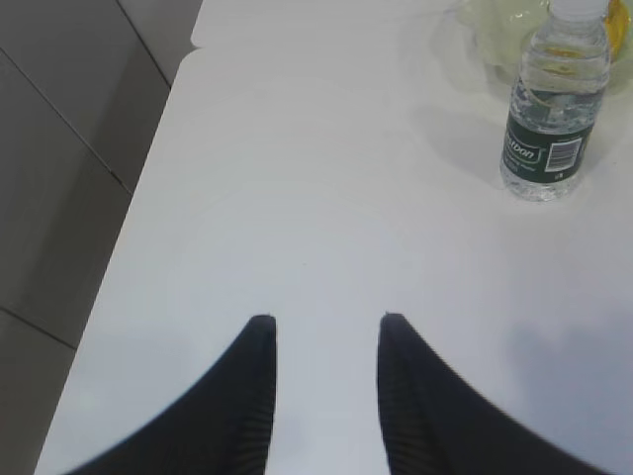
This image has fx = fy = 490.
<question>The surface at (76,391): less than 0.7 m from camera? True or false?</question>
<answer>True.</answer>
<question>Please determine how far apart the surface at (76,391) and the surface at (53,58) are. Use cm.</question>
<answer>84.1 cm.</answer>
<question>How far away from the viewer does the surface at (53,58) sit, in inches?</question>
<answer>39.6 in.</answer>
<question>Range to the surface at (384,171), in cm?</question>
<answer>45.8 cm.</answer>
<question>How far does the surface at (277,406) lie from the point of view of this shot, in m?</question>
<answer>0.356 m.</answer>
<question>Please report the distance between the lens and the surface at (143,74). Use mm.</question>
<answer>1377 mm.</answer>
